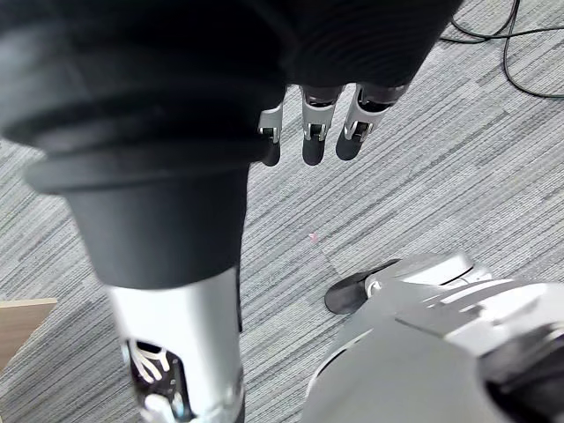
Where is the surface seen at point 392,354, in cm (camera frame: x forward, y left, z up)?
(12.9, -5.7, -6.4)

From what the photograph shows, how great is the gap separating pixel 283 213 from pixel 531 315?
545 millimetres

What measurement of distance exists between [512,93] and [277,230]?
60.7 cm

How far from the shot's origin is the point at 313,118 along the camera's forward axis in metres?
0.142

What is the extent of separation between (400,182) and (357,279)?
0.240m

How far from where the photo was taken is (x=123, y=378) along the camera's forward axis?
2.260 feet

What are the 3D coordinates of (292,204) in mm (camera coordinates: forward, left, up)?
(642, -42, 45)

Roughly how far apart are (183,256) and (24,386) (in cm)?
112.8

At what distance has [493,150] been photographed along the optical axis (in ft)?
1.860

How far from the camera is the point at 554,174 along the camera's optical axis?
53.4cm

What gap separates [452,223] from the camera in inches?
22.26

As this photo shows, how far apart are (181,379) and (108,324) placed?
83.8 centimetres

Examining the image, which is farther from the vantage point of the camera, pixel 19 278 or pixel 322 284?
pixel 19 278

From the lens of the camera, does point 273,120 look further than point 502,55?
No

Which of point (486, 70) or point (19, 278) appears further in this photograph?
point (19, 278)

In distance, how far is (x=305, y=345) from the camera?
595 millimetres

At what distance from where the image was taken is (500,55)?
0.586 metres

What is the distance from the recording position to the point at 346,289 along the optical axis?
56.0cm

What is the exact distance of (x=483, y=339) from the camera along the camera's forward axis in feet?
0.353

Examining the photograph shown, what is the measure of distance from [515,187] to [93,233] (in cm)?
74.0

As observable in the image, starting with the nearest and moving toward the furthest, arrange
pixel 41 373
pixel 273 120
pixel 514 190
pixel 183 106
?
pixel 183 106 → pixel 273 120 → pixel 514 190 → pixel 41 373

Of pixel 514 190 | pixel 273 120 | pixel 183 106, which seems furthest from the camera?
pixel 514 190

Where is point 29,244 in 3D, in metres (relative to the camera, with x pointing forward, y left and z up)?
(0.824, 0.776, -0.069)
